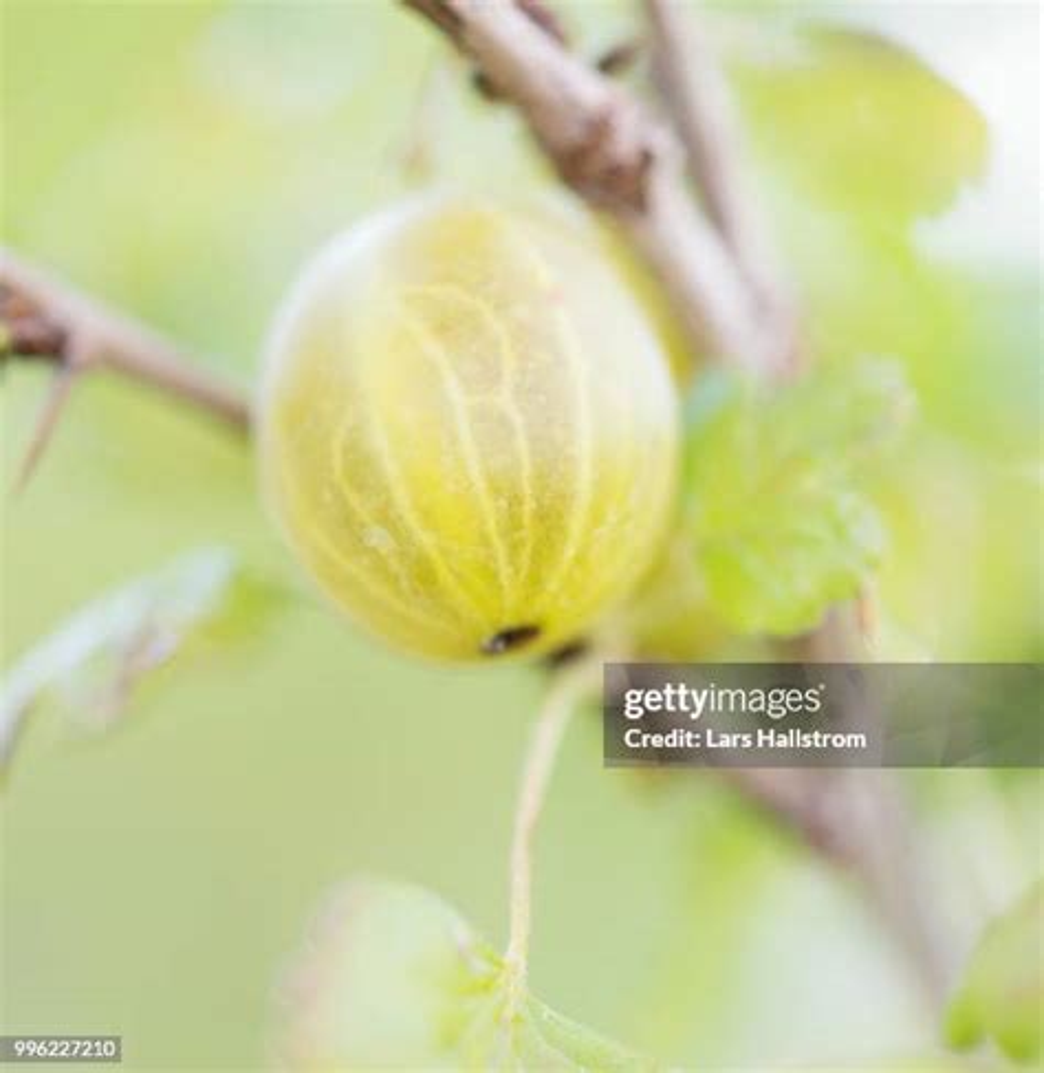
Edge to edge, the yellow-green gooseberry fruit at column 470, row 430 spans 17 mm.
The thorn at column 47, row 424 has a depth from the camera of 108 mm.
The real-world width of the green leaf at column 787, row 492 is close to 12 mm.
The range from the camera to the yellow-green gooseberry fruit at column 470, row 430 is 99 mm.
